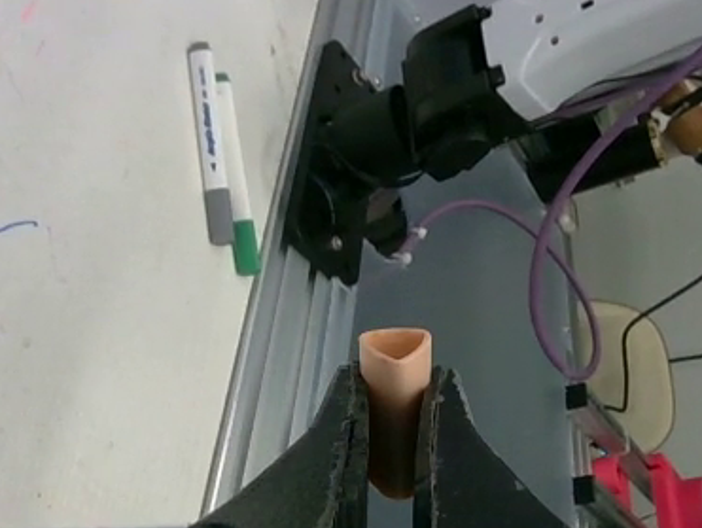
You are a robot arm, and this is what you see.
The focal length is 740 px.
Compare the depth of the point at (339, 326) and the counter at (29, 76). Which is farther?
the point at (339, 326)
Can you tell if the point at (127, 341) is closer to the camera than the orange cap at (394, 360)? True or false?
false
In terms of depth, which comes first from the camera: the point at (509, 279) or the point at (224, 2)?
the point at (224, 2)
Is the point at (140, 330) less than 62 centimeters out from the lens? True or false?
true
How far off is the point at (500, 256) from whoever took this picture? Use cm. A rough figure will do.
80 centimeters
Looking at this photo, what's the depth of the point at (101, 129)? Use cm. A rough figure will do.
38 centimeters
